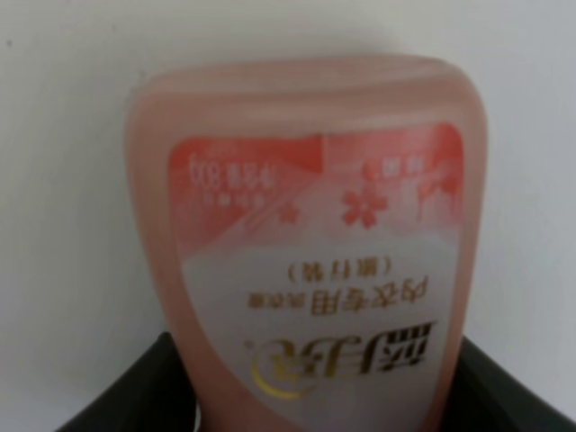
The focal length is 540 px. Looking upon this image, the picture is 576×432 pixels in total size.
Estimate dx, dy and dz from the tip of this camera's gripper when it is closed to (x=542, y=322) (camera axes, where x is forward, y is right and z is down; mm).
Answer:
(8, 56, -6)

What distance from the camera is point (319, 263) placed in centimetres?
7.5

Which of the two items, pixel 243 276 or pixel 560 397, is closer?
pixel 243 276

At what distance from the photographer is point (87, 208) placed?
10.4 cm

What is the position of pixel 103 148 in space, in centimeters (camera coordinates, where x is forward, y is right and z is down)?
(9.9, -3.4, -1.3)

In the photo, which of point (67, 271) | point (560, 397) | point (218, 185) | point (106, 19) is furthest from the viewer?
point (560, 397)

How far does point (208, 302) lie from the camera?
8.0cm

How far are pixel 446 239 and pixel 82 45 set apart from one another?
66mm

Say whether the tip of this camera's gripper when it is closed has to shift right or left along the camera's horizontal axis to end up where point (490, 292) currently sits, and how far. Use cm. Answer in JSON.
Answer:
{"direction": "right", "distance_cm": 4.2}

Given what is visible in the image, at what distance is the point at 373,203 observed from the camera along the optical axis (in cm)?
7.2

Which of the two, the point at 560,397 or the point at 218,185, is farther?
the point at 560,397

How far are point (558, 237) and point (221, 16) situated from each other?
84mm

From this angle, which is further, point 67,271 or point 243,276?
point 67,271

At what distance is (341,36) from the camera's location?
9.5 centimetres

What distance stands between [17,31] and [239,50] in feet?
0.117

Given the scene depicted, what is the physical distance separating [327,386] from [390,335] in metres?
0.013

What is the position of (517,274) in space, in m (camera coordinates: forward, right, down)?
(0.124, 0.050, 0.012)

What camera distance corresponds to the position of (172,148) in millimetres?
68

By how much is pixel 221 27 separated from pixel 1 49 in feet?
0.118

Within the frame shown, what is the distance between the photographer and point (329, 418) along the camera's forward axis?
0.294ft

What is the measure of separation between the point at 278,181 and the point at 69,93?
0.156 feet

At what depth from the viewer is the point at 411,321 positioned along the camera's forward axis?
8.4 cm

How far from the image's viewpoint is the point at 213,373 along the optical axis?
0.088 meters

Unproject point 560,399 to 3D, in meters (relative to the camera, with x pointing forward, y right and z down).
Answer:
(0.145, 0.070, 0.047)

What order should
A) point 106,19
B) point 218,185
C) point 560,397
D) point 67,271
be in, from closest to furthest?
point 218,185 → point 106,19 → point 67,271 → point 560,397

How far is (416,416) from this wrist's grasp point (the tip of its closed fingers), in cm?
3.5

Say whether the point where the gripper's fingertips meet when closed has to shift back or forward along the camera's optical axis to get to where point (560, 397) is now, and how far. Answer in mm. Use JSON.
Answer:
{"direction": "forward", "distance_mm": 21}
